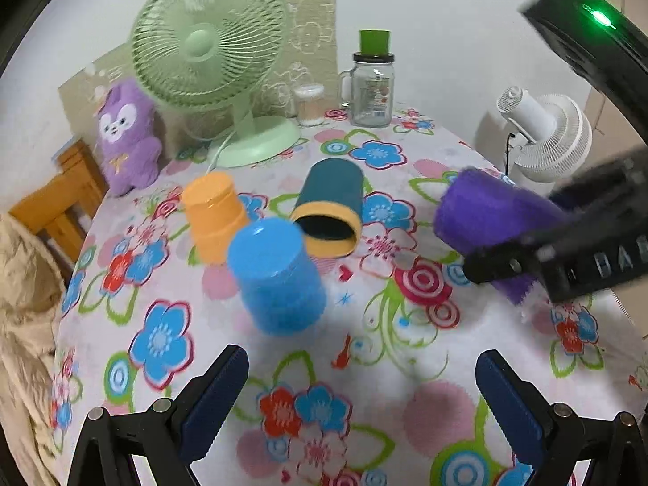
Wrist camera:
- Find the depth of the blue cup at <277, 279>. Roughly is fine.
- Approximately 162 mm
- What's the distance to the white fan at <548, 135> from the camera position? Roughly is fine.
- Approximately 536 mm
- Between the orange cup at <214, 216> and the green lid at <374, 43>, which is at greater depth?
- The green lid
- Distance from camera: which is greater, the cotton-swab jar at <309, 105> or the purple cup at <485, 221>?
- The cotton-swab jar
